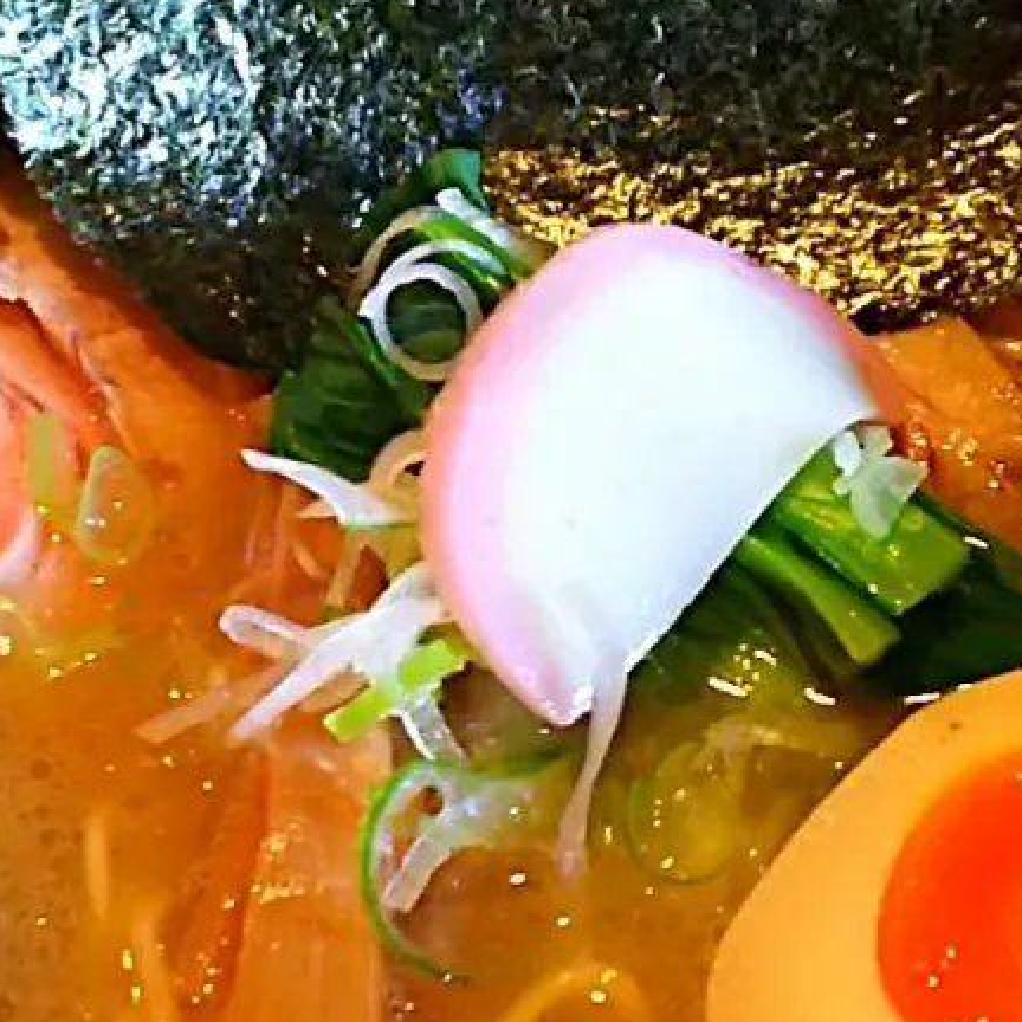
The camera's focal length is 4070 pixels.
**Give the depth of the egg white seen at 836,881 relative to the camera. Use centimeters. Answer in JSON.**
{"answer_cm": 30.3}

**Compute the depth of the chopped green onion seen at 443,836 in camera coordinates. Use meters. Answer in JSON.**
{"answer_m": 0.316}

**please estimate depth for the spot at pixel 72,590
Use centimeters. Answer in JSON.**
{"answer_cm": 33.7}

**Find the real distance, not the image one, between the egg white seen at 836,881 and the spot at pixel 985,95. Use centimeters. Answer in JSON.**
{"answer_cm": 8.2}

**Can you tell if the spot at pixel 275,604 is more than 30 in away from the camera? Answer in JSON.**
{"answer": false}

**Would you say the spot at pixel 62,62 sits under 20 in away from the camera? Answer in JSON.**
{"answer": true}

